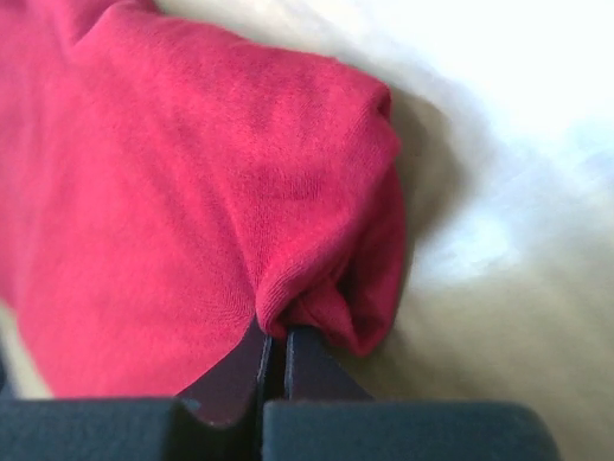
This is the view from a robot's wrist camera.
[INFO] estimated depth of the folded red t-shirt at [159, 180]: 172 mm
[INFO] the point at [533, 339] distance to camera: 103 mm
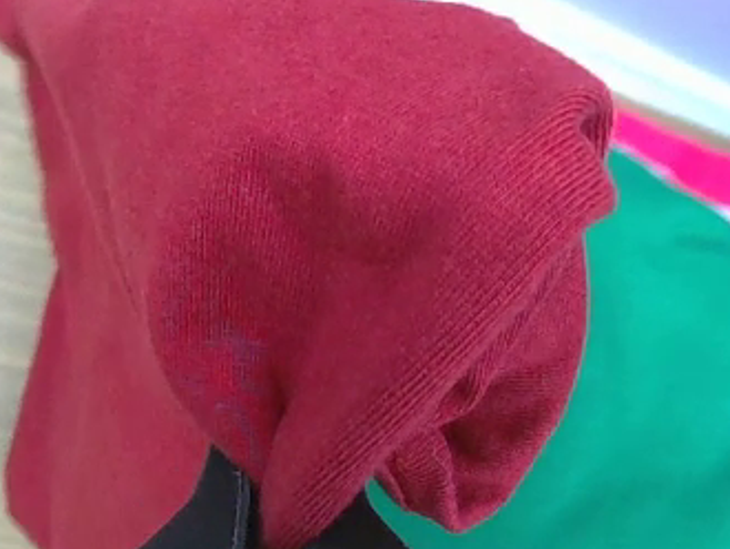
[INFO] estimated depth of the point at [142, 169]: 115 mm
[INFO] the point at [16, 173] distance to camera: 368 mm
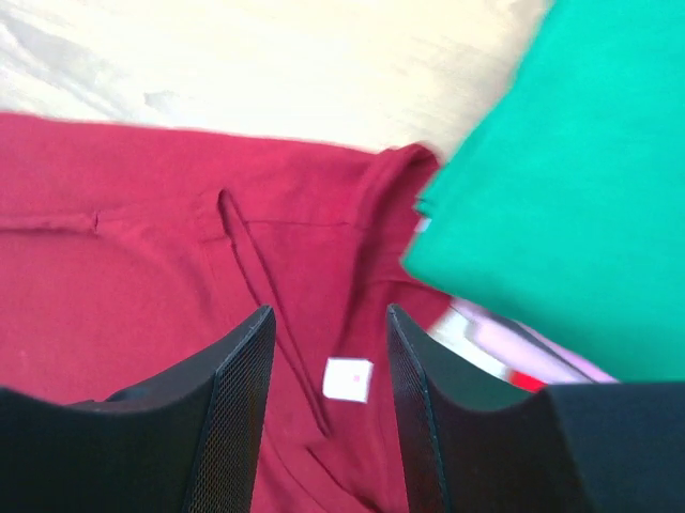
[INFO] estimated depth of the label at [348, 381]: 266 mm
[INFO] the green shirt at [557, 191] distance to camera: 182 mm
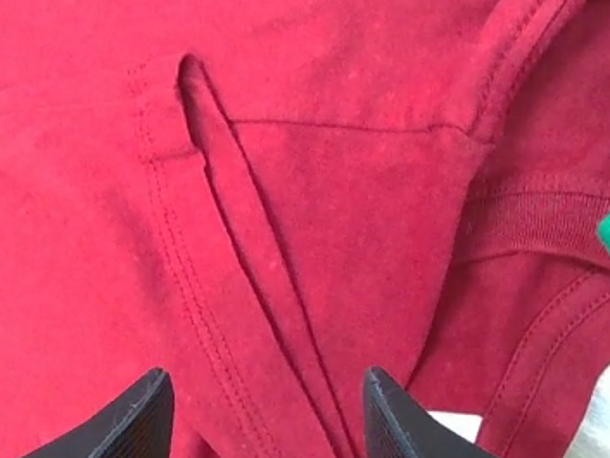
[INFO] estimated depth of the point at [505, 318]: 210 mm
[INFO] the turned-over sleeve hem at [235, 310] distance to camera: 235 mm
